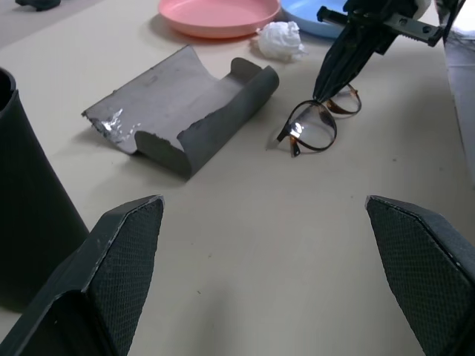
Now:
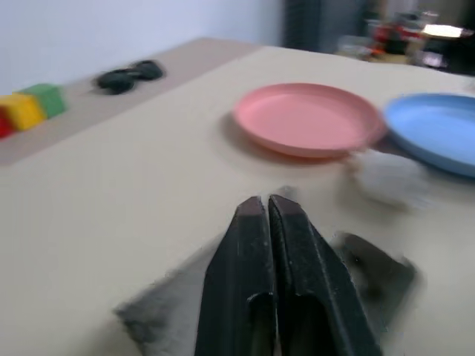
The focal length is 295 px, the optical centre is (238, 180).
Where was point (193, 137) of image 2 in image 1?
[127, 35]
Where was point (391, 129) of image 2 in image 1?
[285, 11]
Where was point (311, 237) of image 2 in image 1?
on the gripper
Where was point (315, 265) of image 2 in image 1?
on the gripper
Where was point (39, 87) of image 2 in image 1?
out of view
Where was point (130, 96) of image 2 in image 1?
[58, 10]
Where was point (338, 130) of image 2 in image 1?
[247, 19]
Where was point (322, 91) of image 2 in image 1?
out of view
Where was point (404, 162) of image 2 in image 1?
[288, 25]
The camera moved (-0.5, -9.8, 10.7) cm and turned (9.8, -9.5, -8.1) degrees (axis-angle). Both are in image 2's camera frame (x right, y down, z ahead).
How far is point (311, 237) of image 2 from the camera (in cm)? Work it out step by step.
Same point in image 1: it moves with the camera, so can't triangulate
Depth by eye ≈ 7.1 cm
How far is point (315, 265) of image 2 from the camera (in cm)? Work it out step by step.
Same point in image 1: it moves with the camera, so can't triangulate
Depth by eye ≈ 6.3 cm
